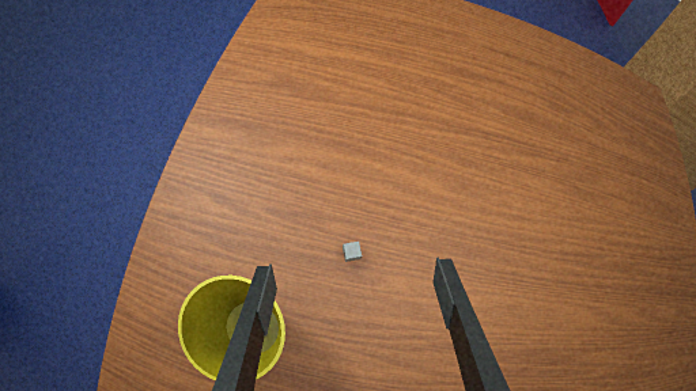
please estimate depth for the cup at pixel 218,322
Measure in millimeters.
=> 303mm
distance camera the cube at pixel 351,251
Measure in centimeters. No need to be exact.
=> 35cm
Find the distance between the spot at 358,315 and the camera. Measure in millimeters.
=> 343mm
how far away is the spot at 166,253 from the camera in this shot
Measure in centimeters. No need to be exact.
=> 35cm
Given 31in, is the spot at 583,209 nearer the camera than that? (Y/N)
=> Y
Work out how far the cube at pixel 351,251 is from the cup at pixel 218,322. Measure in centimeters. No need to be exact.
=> 16cm
